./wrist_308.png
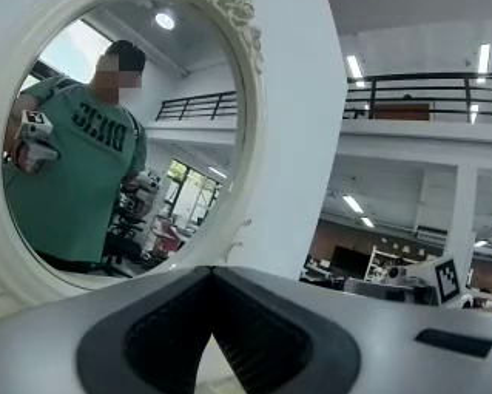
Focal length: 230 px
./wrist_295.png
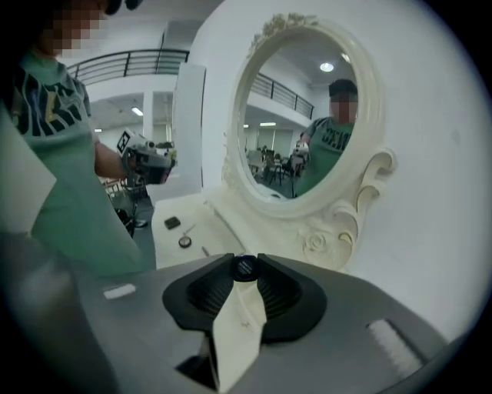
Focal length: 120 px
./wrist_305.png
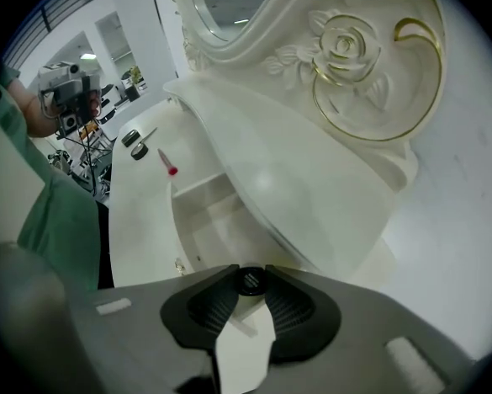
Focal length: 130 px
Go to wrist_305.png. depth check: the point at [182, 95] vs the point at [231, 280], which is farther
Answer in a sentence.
The point at [182, 95] is farther.
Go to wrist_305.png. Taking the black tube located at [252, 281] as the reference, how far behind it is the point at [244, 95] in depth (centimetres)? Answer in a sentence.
The point at [244, 95] is farther by 10.4cm.
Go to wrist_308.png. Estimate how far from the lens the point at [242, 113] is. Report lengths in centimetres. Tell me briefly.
52.7cm or so.
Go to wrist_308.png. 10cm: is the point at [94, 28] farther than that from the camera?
Yes
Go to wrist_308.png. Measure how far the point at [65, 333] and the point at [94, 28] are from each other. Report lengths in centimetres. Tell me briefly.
About 39.1cm, straight-line.
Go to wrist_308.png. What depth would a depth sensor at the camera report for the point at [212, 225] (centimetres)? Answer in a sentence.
It's about 53.0cm away.
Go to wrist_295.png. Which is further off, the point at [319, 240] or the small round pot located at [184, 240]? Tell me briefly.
The small round pot located at [184, 240], by depth.
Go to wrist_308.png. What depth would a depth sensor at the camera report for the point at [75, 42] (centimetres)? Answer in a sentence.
The point at [75, 42] sits about 23.0cm away.
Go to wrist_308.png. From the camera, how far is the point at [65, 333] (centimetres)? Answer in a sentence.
The depth is 4.7cm.
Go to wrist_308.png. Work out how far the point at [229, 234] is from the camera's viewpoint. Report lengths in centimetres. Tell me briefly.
Looks like 54.4cm.
